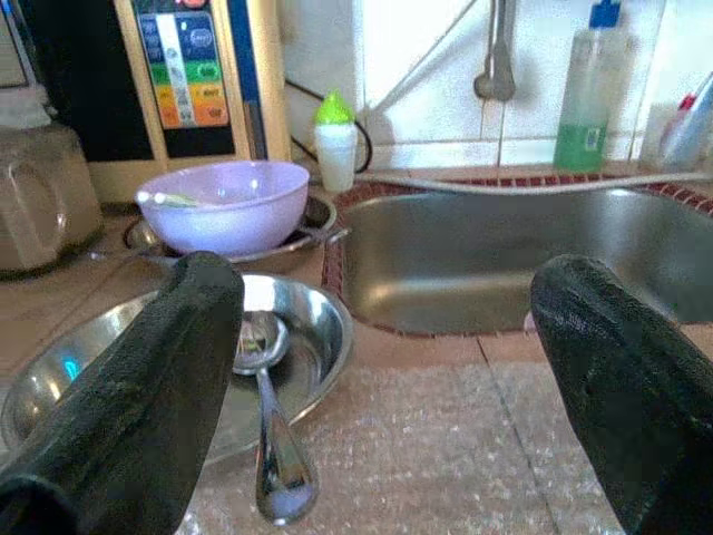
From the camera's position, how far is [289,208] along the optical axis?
1.145 feet

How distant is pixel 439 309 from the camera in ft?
1.88

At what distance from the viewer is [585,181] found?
0.56 m

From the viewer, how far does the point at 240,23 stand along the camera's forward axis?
0.41 meters

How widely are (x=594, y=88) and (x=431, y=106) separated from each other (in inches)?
7.78

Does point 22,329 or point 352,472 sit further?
point 22,329

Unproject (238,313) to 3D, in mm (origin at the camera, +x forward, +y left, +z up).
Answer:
(96, 26, -10)

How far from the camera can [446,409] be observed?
0.725ft

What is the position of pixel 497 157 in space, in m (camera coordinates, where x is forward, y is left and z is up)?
(0.629, -0.192, 0.150)

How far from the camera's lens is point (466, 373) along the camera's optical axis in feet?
0.80

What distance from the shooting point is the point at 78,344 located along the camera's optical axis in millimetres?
242

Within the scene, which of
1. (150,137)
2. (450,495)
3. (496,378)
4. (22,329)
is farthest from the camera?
(150,137)

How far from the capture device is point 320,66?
572 mm

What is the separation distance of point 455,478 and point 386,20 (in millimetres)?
535

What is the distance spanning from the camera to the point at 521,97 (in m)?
0.60

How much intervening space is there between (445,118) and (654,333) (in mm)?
578

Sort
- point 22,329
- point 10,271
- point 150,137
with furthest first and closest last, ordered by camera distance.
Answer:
point 150,137, point 10,271, point 22,329

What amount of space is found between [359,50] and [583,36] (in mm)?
270

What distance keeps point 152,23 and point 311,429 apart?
0.39 meters

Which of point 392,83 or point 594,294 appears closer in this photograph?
point 594,294

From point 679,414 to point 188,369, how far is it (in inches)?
2.79

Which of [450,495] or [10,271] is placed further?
[10,271]

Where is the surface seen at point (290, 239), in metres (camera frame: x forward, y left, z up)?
(0.378, 0.058, 0.022)
